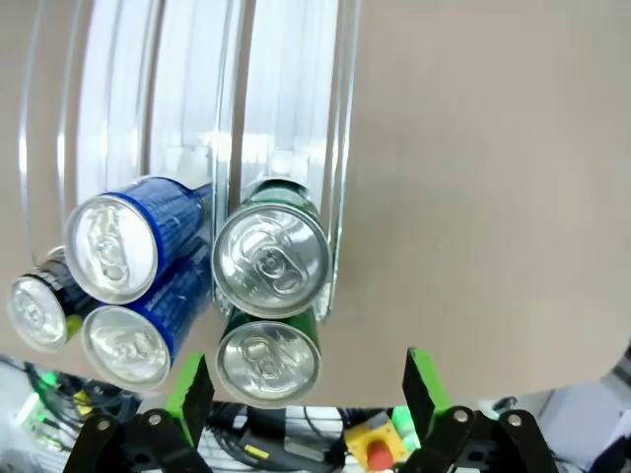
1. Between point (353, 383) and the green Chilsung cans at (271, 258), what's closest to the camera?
The green Chilsung cans at (271, 258).
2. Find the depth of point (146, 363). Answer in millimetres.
Approximately 163 millimetres.
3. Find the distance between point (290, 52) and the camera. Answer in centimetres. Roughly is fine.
Approximately 25 centimetres.
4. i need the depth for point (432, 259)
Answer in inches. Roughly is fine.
Approximately 12 inches.
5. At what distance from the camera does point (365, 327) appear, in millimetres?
Approximately 324 millimetres.
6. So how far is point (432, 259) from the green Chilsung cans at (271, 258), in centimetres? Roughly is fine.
Approximately 20 centimetres.
